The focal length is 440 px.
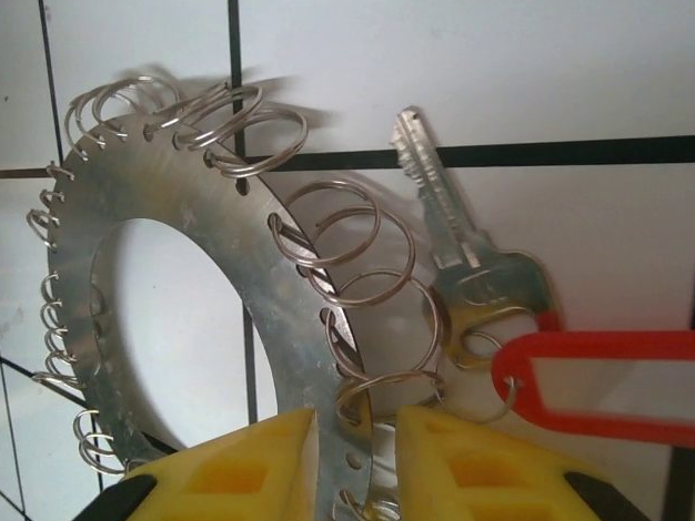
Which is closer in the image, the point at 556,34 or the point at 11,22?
the point at 556,34

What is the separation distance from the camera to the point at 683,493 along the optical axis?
0.071m

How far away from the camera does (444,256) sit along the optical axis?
0.088m

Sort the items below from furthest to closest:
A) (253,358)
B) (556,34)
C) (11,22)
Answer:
(11,22) → (253,358) → (556,34)

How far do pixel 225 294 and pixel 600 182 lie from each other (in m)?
0.097

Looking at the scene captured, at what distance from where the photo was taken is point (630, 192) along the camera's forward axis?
0.069 m

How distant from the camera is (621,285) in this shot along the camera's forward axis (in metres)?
0.072

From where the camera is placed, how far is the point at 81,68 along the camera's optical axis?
15.2 cm

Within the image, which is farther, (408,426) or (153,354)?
(153,354)

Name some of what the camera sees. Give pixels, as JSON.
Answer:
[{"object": "keyring", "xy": [159, 192]}]

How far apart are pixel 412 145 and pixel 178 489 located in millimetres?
72

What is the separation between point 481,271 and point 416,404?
34 millimetres

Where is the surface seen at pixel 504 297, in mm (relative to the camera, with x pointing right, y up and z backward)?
(29, -7, -82)

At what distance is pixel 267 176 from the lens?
0.111 meters

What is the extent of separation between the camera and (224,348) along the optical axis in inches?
5.14

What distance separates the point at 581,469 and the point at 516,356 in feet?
0.074

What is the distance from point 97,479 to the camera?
196 millimetres

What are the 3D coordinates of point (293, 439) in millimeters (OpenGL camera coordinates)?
(-9, -31, -74)
